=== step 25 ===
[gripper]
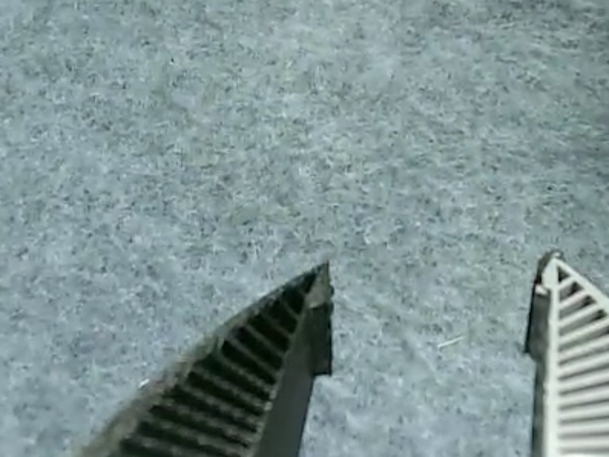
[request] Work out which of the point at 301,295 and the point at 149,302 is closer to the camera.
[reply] the point at 301,295
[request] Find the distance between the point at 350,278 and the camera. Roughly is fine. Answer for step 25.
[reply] 18 centimetres
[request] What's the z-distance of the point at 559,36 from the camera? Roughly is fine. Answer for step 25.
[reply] 19 centimetres
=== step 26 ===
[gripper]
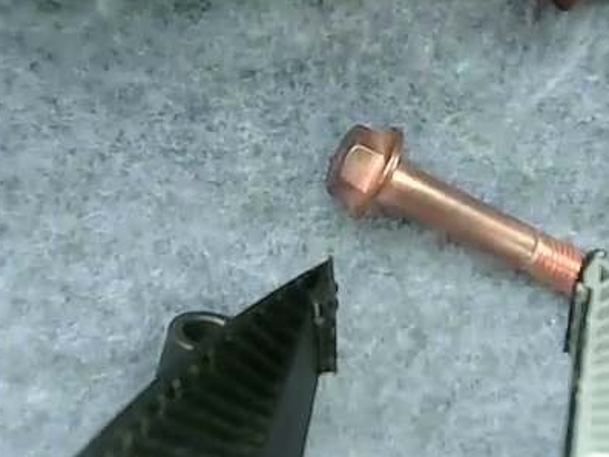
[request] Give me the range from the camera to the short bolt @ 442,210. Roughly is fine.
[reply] 14 centimetres
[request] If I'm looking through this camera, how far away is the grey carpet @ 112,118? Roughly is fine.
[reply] 15 centimetres
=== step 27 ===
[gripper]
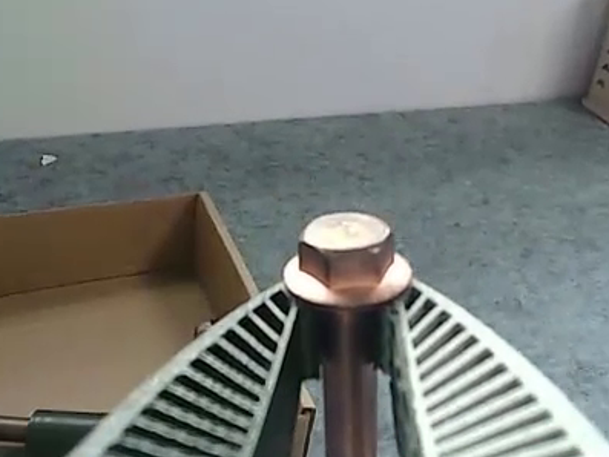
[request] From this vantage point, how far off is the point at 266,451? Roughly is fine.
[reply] 10 centimetres
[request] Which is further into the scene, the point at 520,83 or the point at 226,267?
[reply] the point at 520,83
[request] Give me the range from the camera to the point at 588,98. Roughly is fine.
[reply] 64 centimetres
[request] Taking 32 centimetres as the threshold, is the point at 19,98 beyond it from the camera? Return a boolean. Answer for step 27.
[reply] true
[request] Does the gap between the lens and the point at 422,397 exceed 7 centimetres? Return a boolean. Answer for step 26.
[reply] true
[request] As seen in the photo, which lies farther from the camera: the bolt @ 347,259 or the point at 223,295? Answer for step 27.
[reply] the point at 223,295
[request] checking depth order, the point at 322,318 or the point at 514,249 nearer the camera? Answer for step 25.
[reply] the point at 322,318
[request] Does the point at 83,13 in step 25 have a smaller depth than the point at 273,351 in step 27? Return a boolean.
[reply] false
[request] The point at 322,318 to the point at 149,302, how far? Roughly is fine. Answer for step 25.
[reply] 8 centimetres
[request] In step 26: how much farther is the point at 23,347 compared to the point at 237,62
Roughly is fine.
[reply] 2 centimetres
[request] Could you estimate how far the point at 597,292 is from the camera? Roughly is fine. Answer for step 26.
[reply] 11 centimetres
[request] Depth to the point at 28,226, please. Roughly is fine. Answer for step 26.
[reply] 16 centimetres
